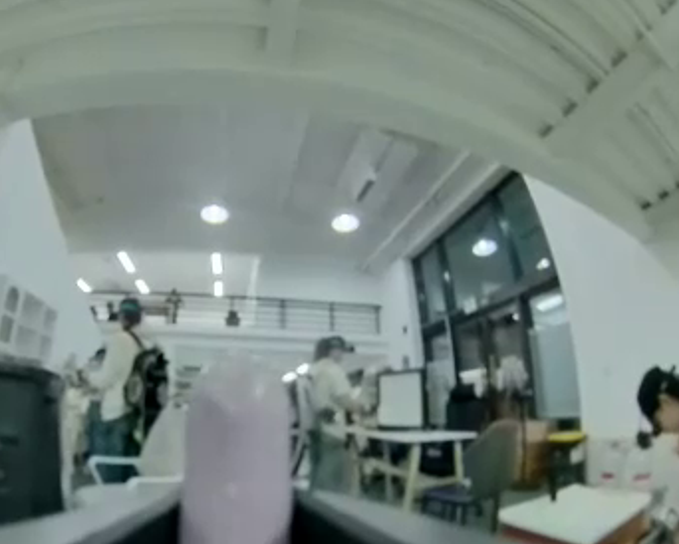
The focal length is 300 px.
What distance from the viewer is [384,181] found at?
249.34 inches

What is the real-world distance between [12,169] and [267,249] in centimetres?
574.8

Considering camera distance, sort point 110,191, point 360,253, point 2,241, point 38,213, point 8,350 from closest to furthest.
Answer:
point 8,350
point 2,241
point 38,213
point 110,191
point 360,253

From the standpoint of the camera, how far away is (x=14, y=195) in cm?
182.1

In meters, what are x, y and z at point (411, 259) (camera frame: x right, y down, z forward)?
(1.752, -0.330, 7.597)

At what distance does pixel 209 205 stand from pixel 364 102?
528.4 cm

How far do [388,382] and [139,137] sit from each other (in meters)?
5.395

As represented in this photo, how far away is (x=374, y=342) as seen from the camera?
733.7cm

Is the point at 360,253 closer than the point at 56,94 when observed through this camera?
No

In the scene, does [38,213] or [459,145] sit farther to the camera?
[38,213]

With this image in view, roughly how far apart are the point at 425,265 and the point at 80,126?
7.398m

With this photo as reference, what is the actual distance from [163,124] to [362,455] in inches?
225.25

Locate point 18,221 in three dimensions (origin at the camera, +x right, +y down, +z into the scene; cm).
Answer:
(-302.0, -74.2, 189.3)

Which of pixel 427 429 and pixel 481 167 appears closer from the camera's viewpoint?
pixel 427 429

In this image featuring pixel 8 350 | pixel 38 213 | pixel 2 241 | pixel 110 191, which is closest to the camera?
pixel 8 350

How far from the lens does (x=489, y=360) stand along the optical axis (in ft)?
16.729

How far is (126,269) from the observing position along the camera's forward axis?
6.044 metres

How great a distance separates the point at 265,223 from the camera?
7.076 metres

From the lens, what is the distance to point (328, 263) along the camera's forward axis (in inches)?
316.30

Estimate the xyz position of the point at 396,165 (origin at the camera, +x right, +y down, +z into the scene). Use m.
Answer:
(1.112, -2.021, 5.959)

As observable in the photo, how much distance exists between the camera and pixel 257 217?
22.739ft

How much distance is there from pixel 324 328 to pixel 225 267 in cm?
293.6

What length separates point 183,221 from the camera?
632.2 centimetres
